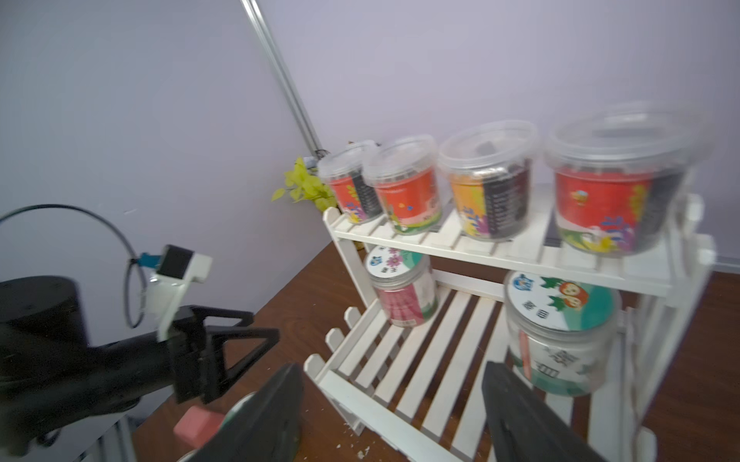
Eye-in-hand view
line length the shelf near (480, 256) to point (571, 276)	59 mm
sensor-to-shelf near (480, 256) distance	205 mm
sensor-to-point (679, 254) distance	146 mm
real distance point (76, 89) to point (349, 266)	603 mm
the seed container near (560, 316) vs point (571, 276) nearer camera	point (571, 276)
range to point (397, 213)	233 mm
point (349, 266) or point (76, 89) farther away	point (76, 89)
point (359, 154) distance to camera	277 mm
